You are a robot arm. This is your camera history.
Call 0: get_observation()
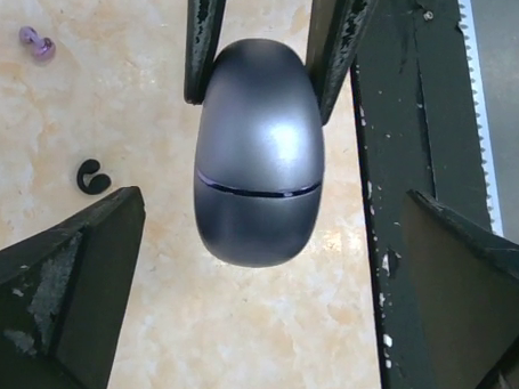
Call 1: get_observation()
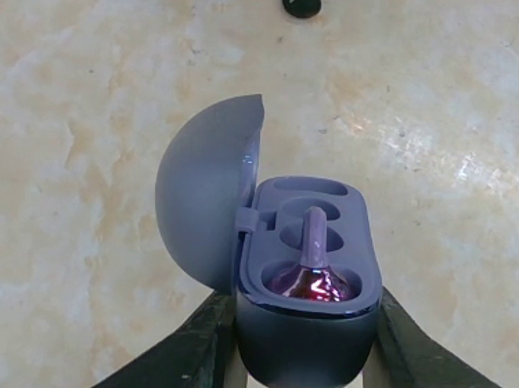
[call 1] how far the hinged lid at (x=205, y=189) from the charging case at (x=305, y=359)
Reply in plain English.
The segment joining the hinged lid at (x=205, y=189) and the charging case at (x=305, y=359) has a length of 3.5 cm.
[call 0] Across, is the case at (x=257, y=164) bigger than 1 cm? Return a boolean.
True
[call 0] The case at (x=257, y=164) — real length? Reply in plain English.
Physically, the case at (x=257, y=164) is about 5.1 cm in length.
